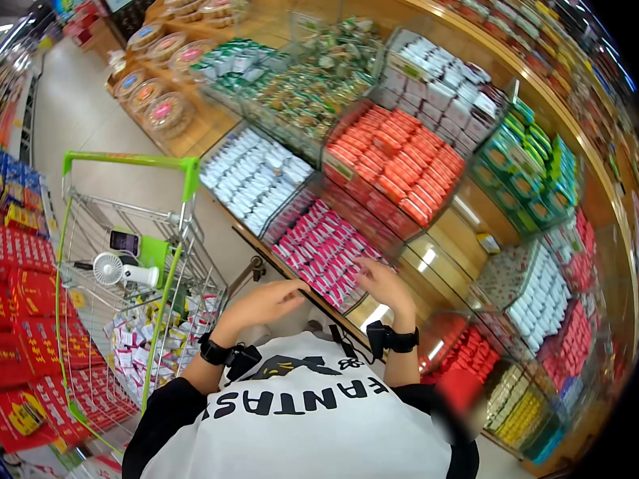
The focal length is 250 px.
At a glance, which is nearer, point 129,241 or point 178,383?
point 178,383

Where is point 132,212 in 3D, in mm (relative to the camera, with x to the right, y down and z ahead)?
(-489, -68, 507)

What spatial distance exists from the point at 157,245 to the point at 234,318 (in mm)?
456

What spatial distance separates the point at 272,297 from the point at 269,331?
1028mm

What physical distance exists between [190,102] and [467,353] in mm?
1426

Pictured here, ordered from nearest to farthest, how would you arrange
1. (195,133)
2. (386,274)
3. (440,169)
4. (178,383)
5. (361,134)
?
1. (178,383)
2. (386,274)
3. (440,169)
4. (361,134)
5. (195,133)

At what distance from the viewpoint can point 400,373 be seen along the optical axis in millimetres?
381

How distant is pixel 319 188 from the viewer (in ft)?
2.522

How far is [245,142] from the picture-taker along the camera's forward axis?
686 millimetres

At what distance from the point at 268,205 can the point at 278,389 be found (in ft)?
1.635

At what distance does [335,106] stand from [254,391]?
573 mm

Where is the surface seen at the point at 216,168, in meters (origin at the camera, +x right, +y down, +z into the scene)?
(-0.305, -0.213, 0.662)

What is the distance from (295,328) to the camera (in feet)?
4.208

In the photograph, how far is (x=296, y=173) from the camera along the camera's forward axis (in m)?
0.623

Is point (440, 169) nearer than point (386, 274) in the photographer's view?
No

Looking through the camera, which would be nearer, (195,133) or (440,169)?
(440,169)

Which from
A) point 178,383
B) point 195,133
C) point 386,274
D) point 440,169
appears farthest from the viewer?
point 195,133

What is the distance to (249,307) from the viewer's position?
350mm

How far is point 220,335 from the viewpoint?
32.8 centimetres

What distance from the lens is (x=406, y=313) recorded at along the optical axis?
1.251 ft

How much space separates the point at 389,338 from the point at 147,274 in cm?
63.1

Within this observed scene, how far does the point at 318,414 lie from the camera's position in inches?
8.22

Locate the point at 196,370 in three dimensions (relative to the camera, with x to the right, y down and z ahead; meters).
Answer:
(-0.181, 0.206, 0.304)
